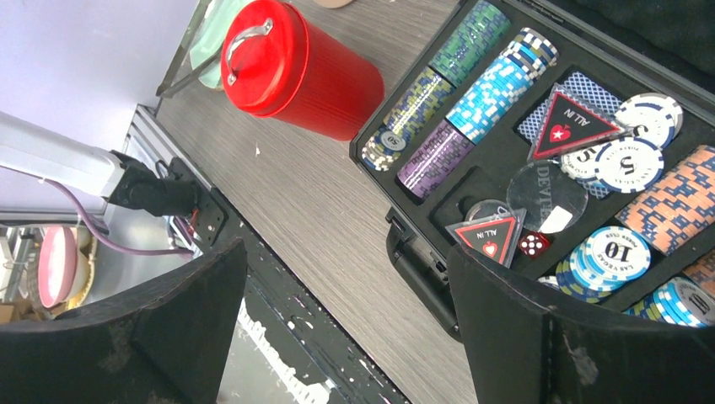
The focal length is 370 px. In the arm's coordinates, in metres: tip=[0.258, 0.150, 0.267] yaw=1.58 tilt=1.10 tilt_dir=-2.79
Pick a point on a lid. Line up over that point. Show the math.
Lid: at (264, 54)
Where the gripper would land: (492, 251)
Offset right in the image ≈ -0.152 m
Offset up in the image ≈ 0.178 m
Image right, in the arm's axes = (cos(yaw), sin(yaw)) = (cos(1.58), sin(1.58)) = (-0.009, 1.000)
Image up, in the arm's axes = (-sin(yaw), cos(yaw)) = (-1.000, -0.009)
Move = offset right * image right + offset up * image up = -0.152 * (-0.009, 1.000) + 0.178 * (-1.000, -0.009) = (-0.177, -0.154) m
Target = tip + move = (0.258, 0.150) + (-0.177, -0.154) = (0.081, -0.004) m
Length of the move = sqrt((-0.177)^2 + (-0.154)^2) = 0.235 m
Lined up before moving (within 0.02 m)? 0.235 >= 0.02, so no
